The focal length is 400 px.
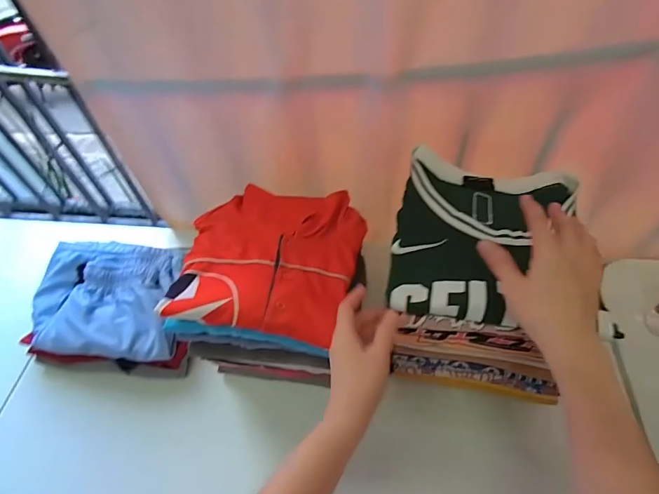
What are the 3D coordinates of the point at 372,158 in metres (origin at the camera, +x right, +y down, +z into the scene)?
(0.065, -0.132, 0.603)

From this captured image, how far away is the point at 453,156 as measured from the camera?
59.8 cm

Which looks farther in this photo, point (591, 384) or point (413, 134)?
point (413, 134)

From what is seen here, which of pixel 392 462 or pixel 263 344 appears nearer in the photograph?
pixel 263 344

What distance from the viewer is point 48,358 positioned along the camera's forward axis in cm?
62.6

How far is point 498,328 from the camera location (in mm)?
403

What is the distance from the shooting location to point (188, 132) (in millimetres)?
625

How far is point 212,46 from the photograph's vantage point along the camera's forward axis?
1.608 feet

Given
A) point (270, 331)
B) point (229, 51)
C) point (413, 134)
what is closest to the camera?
point (270, 331)

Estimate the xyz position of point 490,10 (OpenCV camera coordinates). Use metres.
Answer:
(0.177, -0.259, 0.439)

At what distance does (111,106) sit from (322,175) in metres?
0.328

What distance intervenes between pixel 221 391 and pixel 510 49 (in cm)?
61.2

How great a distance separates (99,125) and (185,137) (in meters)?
0.134

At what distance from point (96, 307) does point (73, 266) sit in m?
0.096

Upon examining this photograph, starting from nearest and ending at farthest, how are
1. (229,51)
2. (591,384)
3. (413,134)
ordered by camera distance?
(591,384), (229,51), (413,134)

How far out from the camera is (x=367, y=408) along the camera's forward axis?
0.337 meters

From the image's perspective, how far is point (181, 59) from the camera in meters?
0.503

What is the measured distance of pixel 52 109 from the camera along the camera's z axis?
71.0 cm

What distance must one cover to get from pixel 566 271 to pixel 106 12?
57.0 centimetres

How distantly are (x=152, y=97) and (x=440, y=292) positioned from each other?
48.4 centimetres

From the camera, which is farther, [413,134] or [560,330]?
[413,134]

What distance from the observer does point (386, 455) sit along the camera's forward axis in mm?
521

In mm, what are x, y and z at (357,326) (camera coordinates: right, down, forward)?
(28, 80, 405)
